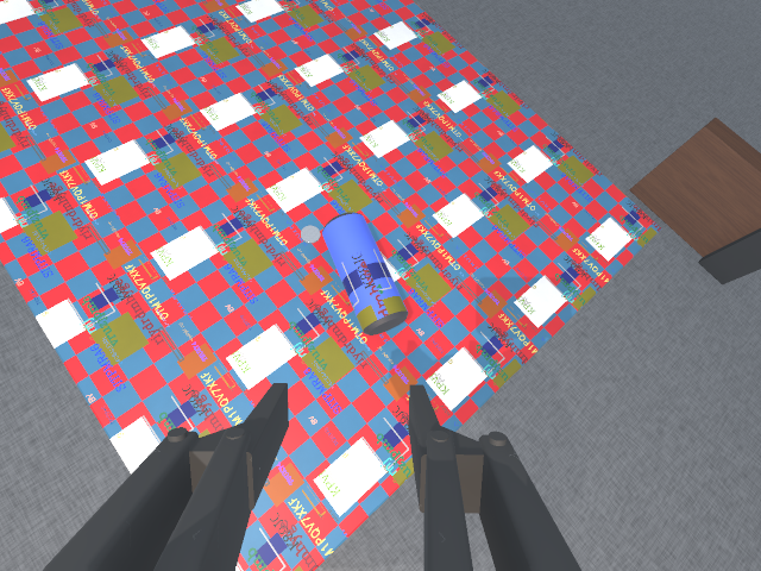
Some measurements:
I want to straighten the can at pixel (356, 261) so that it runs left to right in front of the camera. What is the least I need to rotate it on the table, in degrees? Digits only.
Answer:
67
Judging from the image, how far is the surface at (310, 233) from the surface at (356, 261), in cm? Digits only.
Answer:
9
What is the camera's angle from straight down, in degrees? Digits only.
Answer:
24
